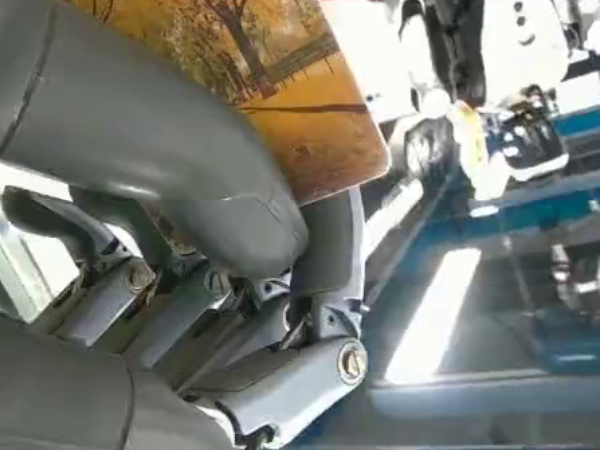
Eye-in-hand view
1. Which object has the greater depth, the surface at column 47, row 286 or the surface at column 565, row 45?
The surface at column 47, row 286
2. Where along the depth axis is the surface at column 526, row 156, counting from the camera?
1.92 m
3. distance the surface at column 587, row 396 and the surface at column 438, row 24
1.45 m
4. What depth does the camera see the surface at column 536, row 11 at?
1.74 m
